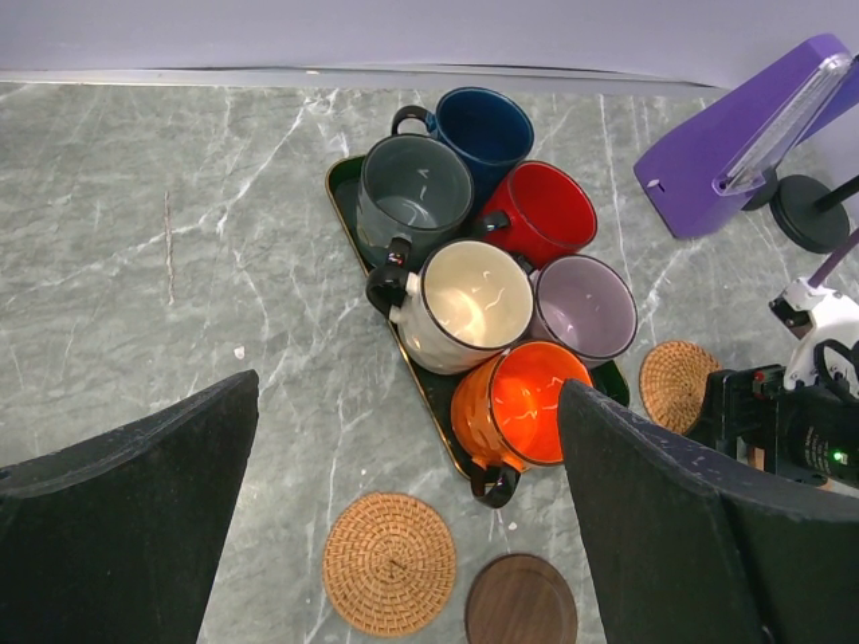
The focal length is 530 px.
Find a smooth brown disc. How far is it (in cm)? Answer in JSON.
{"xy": [520, 603], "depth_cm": 39.4}
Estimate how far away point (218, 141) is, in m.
0.478
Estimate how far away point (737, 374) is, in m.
0.387
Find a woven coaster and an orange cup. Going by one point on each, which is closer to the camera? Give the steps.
Woven coaster: at (389, 564), depth ≈ 38.2 cm
Orange cup: at (505, 401), depth ≈ 43.8 cm
Compare the depths: 38.2 < 43.8
Closer to the camera: woven coaster
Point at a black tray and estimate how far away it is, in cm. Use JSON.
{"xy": [436, 388], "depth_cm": 43.8}
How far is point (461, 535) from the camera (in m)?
0.407
